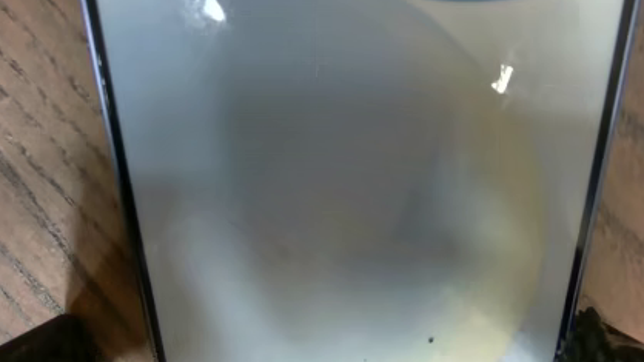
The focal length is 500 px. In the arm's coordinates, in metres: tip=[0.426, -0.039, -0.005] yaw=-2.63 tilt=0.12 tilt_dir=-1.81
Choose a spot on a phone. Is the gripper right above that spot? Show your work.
Phone: pixel (361, 39)
Going straight down, the gripper lands at: (328, 338)
Error right in the picture ~ 0.005 m
Error up in the picture ~ 0.056 m
Picture right, in the arm's axes = (cos(yaw), sin(yaw)) = (cos(-2.63), sin(-2.63)) = (-0.872, -0.490)
Picture up, in the arm's axes = (-sin(yaw), cos(yaw)) = (0.490, -0.872)
Move = error right * picture right + error up * picture up = 0.005 * (-0.872, -0.490) + 0.056 * (0.490, -0.872) = (0.023, -0.051) m
Goal = tip + move = (0.426, -0.039) + (0.023, -0.051) = (0.449, -0.090) m
Length of the move = sqrt(0.023**2 + (-0.051)**2) = 0.056 m
Lined up (within 0.02 m)? 0.056 >= 0.02, so no
